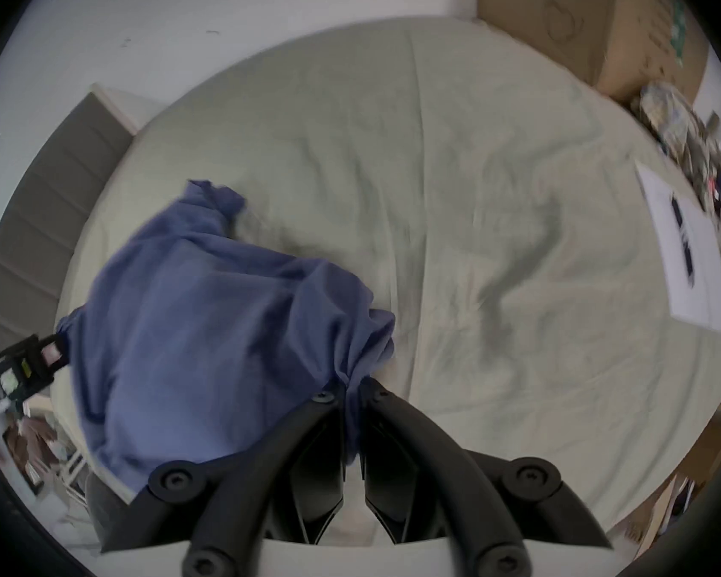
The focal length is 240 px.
**Question:** How do the spot at column 444, row 89 and the spot at column 531, row 126 compare, which is closer to the camera? Reply in plain English.
**Answer:** Closer: the spot at column 531, row 126

**Question:** How do the spot at column 224, row 248 and the spot at column 330, row 152 compare, which is closer to the camera? Reply in plain English.
**Answer:** Closer: the spot at column 224, row 248

**Question:** How do the spot at column 373, row 62 and the spot at column 403, row 226 compare, which is closer to the camera? Reply in plain English.
**Answer:** Closer: the spot at column 403, row 226

